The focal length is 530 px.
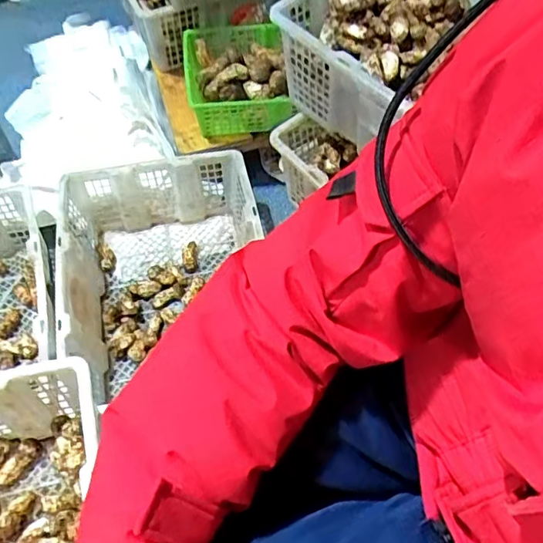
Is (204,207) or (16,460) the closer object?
(16,460)

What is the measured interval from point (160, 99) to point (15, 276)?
1.594 feet

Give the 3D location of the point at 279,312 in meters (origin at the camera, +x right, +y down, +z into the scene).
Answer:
(0.006, 0.029, 0.381)

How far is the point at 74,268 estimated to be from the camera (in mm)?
959

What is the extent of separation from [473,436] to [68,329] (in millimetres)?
657

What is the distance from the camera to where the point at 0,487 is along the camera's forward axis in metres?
0.714

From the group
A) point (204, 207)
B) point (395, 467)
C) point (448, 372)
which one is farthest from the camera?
point (204, 207)

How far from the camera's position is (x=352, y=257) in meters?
0.340

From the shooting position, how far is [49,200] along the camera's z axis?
41.37 inches

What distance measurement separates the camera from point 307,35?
0.786 metres

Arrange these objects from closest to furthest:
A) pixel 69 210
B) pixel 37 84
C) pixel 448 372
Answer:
1. pixel 448 372
2. pixel 69 210
3. pixel 37 84

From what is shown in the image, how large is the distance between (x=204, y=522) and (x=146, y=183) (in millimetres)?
781

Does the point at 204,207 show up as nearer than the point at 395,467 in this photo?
No

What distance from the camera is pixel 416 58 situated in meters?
0.767

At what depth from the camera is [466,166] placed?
0.825ft

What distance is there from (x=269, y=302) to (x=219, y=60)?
0.790 metres

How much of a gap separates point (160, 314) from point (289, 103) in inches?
18.71

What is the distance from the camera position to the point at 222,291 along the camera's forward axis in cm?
41.5

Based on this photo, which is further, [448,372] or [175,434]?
[448,372]

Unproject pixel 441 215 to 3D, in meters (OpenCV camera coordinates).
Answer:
(0.098, -0.032, 0.308)

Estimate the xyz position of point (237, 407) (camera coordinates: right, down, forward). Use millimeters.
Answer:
(-24, 94, 368)

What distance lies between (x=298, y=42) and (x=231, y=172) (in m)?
0.342

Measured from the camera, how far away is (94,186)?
1.011 m
